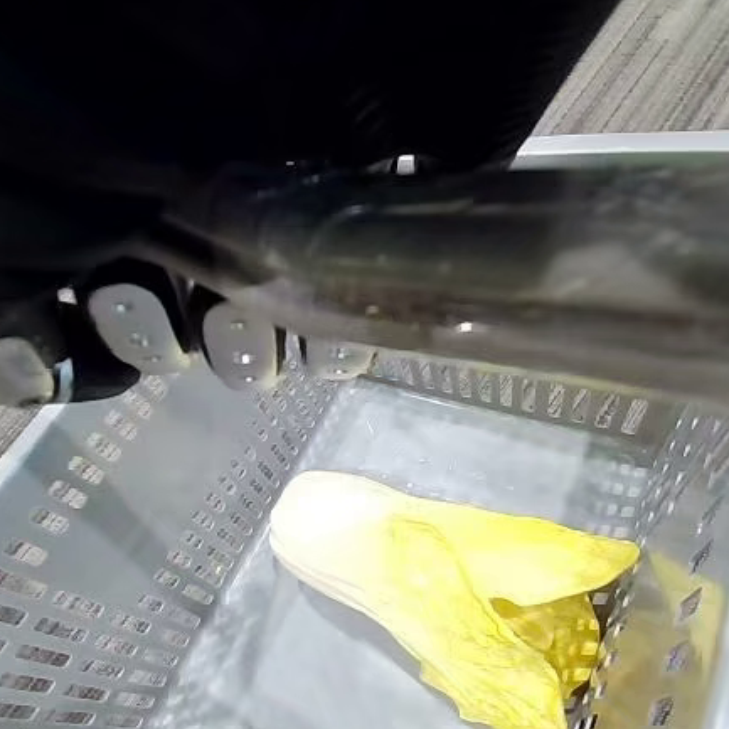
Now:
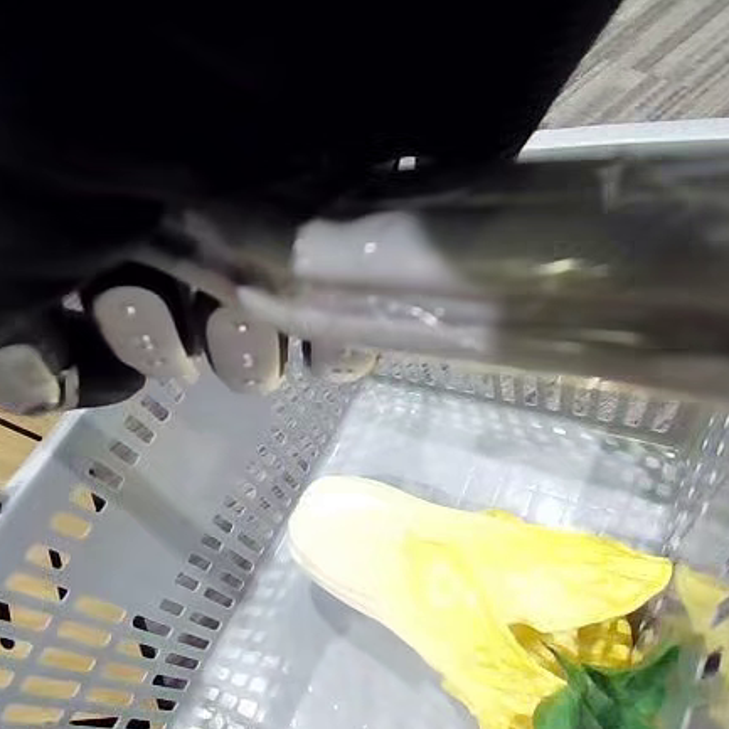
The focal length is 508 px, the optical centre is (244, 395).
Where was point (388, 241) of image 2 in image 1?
moved
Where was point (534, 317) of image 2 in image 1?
on the gripper
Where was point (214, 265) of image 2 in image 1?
on the gripper
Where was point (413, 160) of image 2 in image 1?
on the gripper
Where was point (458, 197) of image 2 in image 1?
on the gripper
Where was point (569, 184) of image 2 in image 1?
on the gripper
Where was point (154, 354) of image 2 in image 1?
moved
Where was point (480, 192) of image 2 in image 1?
on the gripper
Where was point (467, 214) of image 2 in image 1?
on the gripper
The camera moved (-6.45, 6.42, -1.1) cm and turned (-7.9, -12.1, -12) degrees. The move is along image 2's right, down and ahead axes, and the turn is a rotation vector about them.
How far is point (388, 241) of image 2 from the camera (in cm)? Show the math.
In image 1: it moved, so can't triangulate
Depth ≈ 5.4 cm
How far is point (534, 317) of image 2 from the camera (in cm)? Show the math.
In image 1: it moves with the camera, so can't triangulate
Depth ≈ 4.8 cm
